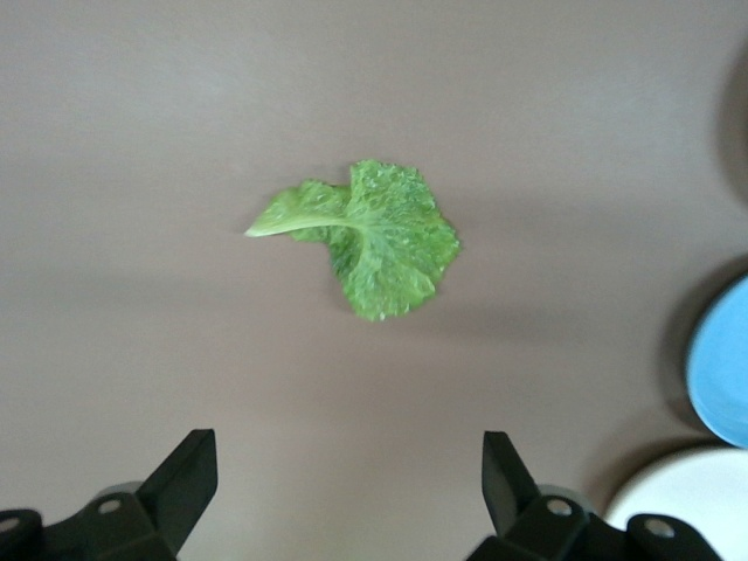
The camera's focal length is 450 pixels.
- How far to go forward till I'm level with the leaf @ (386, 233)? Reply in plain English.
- 22.1 centimeters forward.
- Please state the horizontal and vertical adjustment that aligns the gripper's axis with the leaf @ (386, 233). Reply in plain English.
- 1.7 centimeters right and 8.7 centimeters up, then it's aligned.
